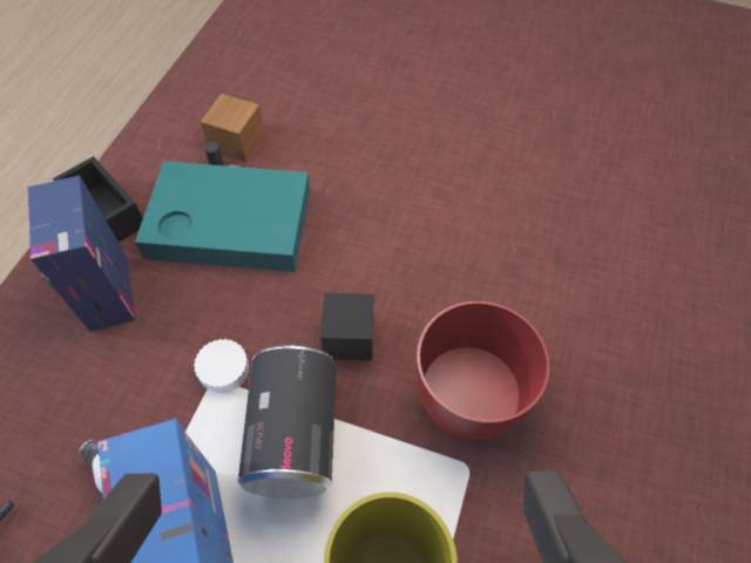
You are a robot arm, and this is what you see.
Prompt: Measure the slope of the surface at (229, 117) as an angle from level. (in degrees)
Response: approx. 0 degrees

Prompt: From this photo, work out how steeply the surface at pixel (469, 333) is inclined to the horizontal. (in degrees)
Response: approx. 81 degrees

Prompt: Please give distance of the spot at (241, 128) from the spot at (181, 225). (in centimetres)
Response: approx. 12.8 centimetres

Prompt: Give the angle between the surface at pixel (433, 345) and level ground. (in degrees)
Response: approx. 82 degrees

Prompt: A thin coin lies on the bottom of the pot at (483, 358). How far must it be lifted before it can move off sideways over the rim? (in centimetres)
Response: approx. 7.1 centimetres

